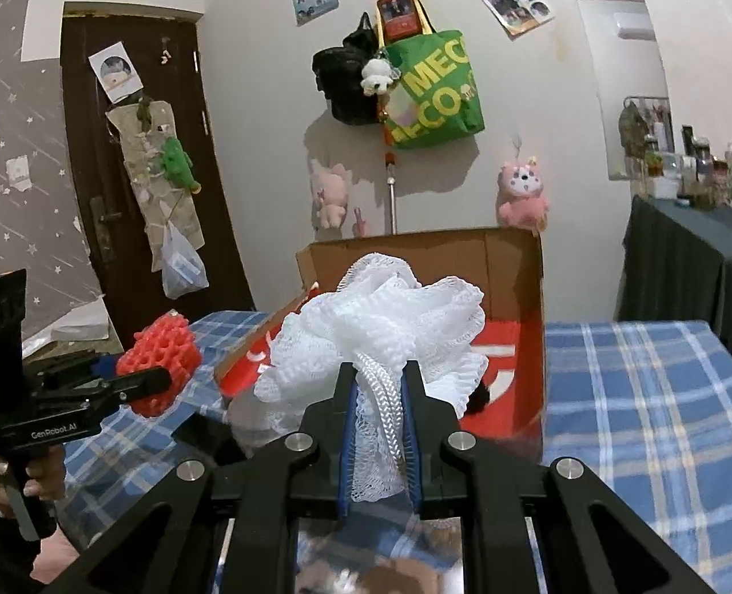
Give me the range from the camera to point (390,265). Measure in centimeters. The depth is 15.5 centimeters.
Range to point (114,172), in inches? Its depth is about 43.7 inches.
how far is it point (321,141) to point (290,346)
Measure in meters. Somewhere around 1.418 meters.
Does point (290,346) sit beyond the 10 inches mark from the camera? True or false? false
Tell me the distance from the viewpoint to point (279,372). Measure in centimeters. That's 13.6 centimeters.
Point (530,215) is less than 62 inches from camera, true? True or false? true
